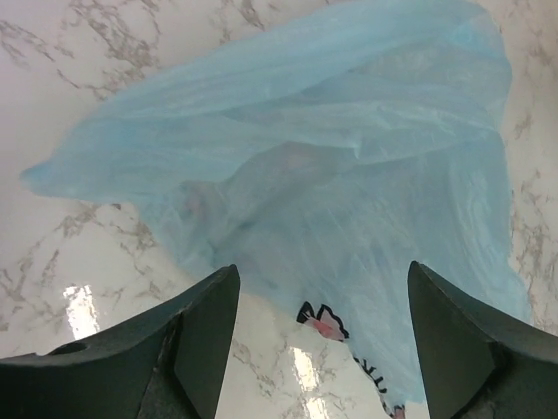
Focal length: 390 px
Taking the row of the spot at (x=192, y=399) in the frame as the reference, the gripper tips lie above it.
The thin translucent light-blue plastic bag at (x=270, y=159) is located 16.8 cm from the end effector's fingertips.
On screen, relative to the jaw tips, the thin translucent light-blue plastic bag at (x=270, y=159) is higher.
